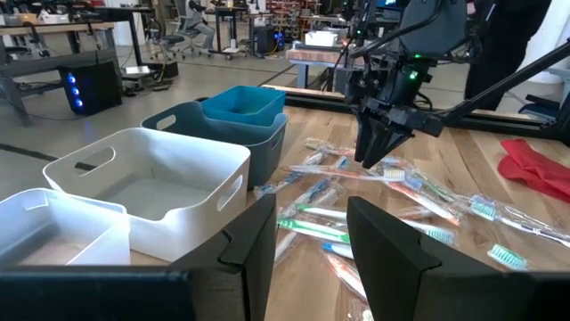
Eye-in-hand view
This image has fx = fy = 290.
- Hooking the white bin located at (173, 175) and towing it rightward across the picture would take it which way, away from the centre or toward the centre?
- toward the centre
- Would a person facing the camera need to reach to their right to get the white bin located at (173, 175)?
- yes
